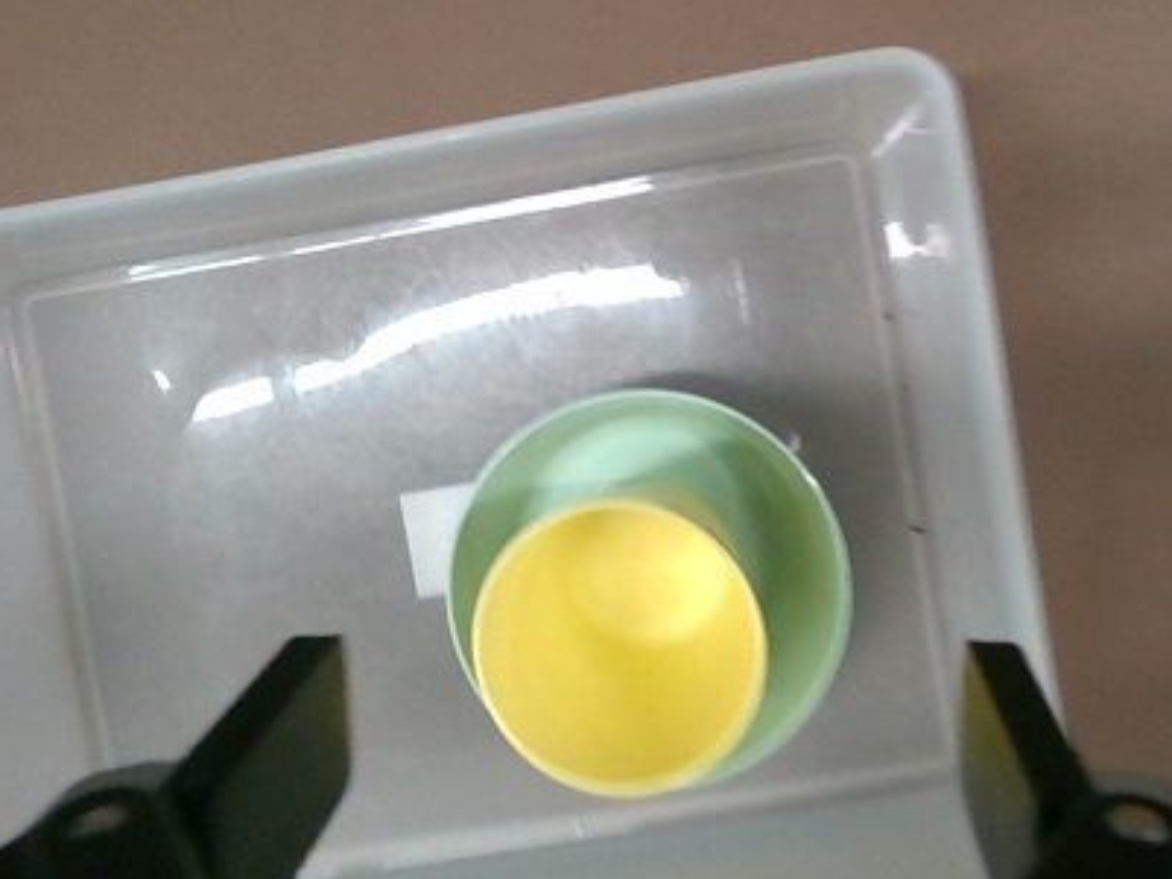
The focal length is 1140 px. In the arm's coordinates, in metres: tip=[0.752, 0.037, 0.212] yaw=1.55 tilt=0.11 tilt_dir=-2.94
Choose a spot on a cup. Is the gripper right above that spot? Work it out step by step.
Cup: pixel (647, 567)
Where the gripper would land: (700, 538)
Gap right in the picture ~ -0.017 m
Gap up in the picture ~ -0.013 m
Picture right, in the arm's axes = (cos(yaw), sin(yaw)) = (cos(1.55), sin(1.55)) = (0.021, 1.000)
Picture up, in the arm's axes = (-sin(yaw), cos(yaw)) = (-1.000, 0.021)
Move = gap right * picture right + gap up * picture up = -0.017 * (0.021, 1.000) + (-0.013) * (-1.000, 0.021) = (0.013, -0.017) m
Target = tip + move = (0.752, 0.037) + (0.013, -0.017) = (0.765, 0.020) m
Distance to move = sqrt(0.013**2 + (-0.017)**2) = 0.021 m
Lined up (within 0.02 m)? 0.021 >= 0.02, so no
